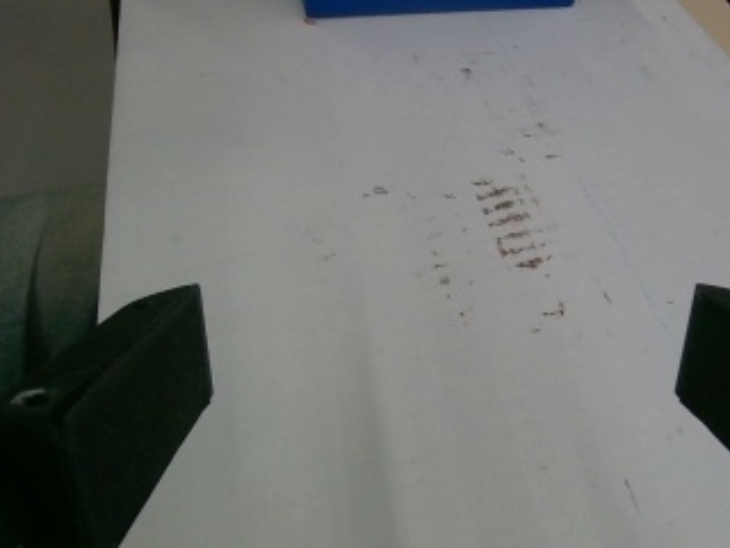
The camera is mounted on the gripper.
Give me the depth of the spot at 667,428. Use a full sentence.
From where the picture was taken, the spot at 667,428 is about 23.9 centimetres away.
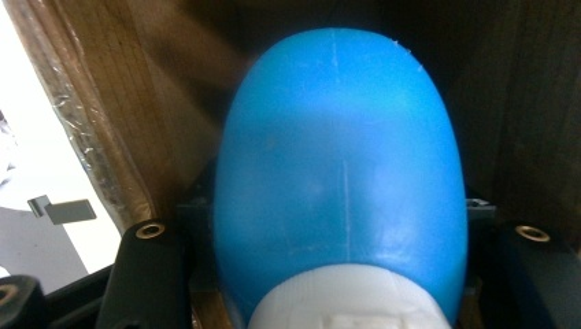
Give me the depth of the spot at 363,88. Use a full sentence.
From where the picture was taken, the spot at 363,88 is about 6.9 centimetres away.
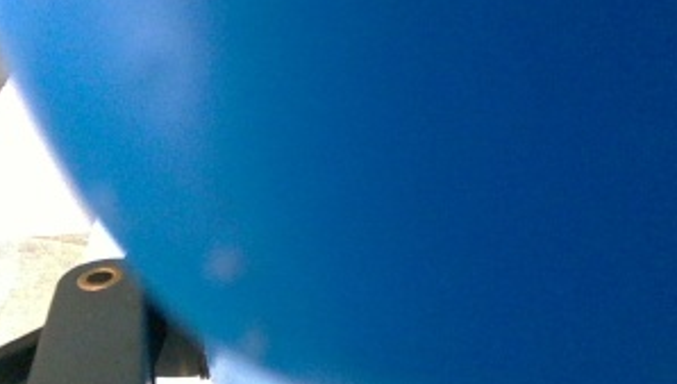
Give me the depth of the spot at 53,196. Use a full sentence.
From where the picture was taken, the spot at 53,196 is about 94.6 centimetres away.
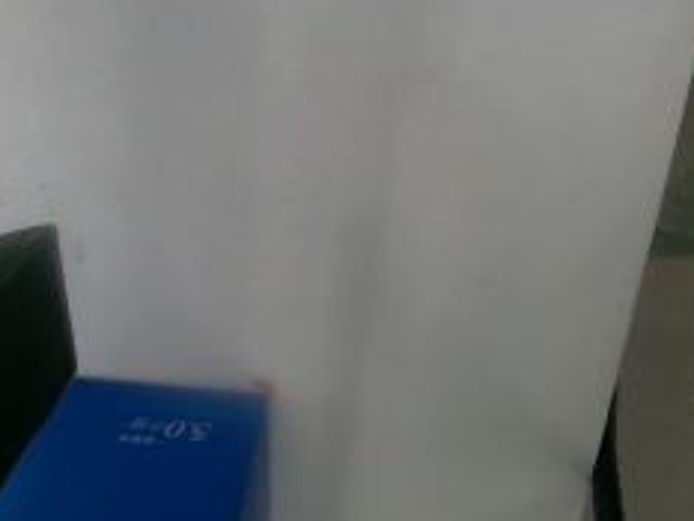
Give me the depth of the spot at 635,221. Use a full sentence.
From where the picture was taken, the spot at 635,221 is about 23.9 centimetres away.
